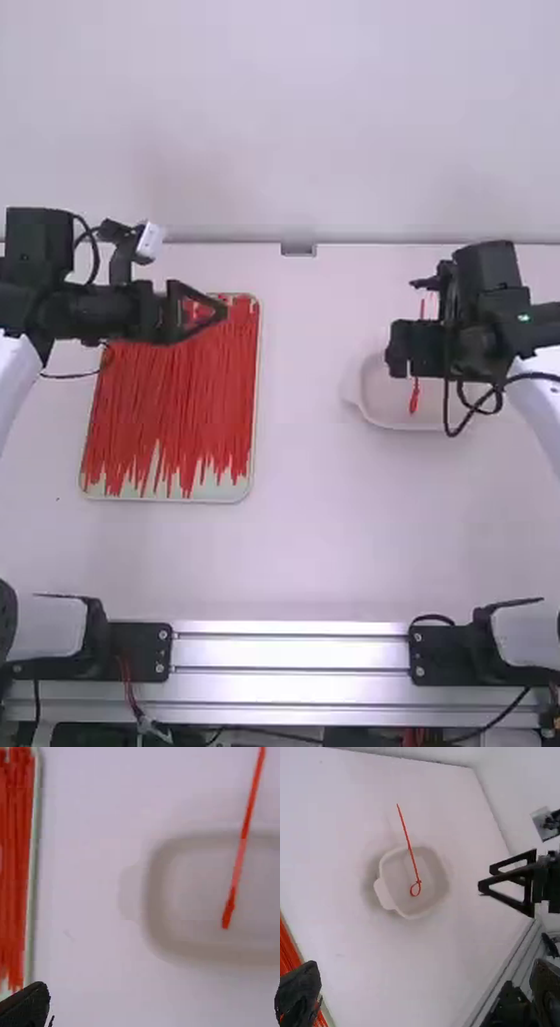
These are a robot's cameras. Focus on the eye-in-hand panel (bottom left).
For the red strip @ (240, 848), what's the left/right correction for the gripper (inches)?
right by 3.3in
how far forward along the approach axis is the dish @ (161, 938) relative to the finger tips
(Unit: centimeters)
about 16.1cm
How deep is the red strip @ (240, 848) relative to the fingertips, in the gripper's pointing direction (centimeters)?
about 20.2cm
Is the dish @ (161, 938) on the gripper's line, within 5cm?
nope
